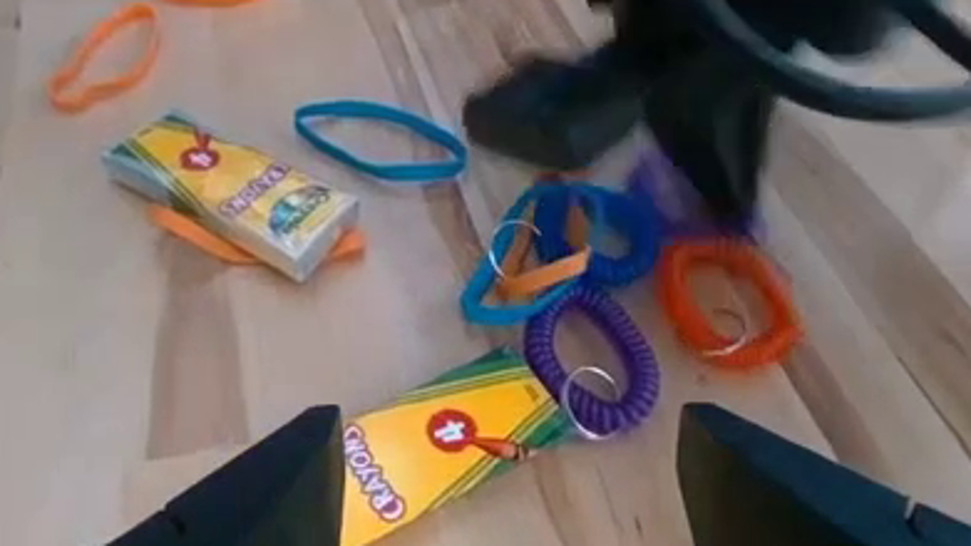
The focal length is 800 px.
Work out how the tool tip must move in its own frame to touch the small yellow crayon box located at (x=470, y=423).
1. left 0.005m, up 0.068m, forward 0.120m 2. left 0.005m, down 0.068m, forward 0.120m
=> 2
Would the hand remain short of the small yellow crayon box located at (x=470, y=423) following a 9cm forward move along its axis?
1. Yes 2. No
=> 1
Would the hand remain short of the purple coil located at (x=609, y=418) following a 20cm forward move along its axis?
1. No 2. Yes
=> 1
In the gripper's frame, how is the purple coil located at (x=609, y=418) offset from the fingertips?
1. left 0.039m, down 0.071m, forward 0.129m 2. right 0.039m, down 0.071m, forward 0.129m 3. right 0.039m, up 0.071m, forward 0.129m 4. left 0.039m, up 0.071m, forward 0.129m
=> 2
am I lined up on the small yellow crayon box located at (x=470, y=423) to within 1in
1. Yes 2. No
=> 2
